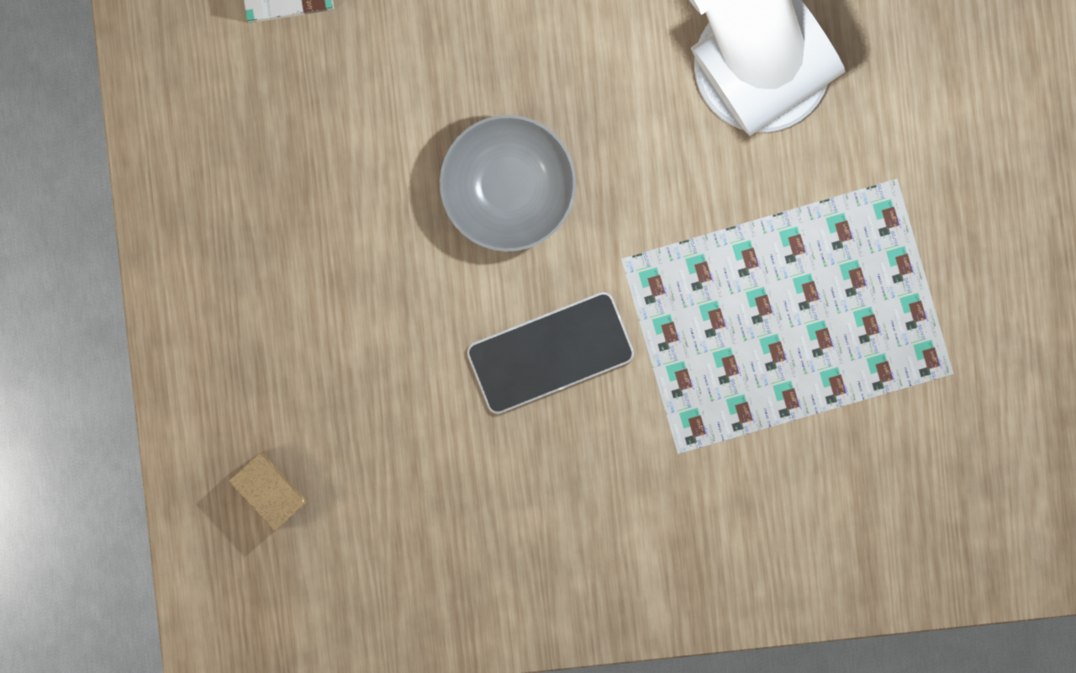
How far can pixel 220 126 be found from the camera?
4.497 m

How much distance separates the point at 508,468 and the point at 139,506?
1048 millimetres

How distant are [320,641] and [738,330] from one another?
53.9cm

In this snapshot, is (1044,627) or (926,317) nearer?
(926,317)

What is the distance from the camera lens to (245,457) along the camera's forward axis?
4.504m

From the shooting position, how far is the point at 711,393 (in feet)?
14.769

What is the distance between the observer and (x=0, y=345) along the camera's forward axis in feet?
17.828

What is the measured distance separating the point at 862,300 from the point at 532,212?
0.354 meters

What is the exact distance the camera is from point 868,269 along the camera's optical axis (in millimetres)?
4499

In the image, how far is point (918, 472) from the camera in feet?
14.775

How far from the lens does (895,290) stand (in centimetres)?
449.9

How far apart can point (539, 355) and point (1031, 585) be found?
0.562 m

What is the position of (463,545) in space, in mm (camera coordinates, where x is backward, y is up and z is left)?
(-4505, -216, 77)

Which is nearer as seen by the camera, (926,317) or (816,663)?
(926,317)

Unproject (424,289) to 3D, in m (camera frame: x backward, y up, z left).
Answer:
(-4.500, 0.048, 0.117)

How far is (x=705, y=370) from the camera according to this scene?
4501 mm
